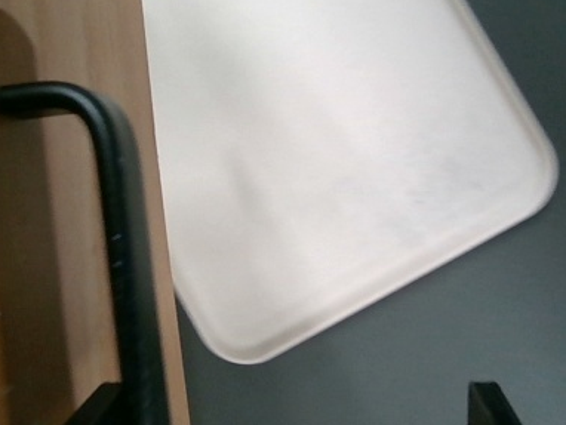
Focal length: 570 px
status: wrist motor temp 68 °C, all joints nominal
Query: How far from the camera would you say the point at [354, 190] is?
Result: 39 cm
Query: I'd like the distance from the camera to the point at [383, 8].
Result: 39 cm
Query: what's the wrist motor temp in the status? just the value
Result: 68 °C
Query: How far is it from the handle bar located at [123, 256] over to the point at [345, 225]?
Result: 27 cm
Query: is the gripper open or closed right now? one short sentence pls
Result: The gripper is open.
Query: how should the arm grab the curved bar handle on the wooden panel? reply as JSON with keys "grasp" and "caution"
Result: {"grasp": "close the fingers around the straight part of the bar", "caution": "pull gently and keep the fingers from scraping the wood"}
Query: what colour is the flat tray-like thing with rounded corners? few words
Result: white / off-white
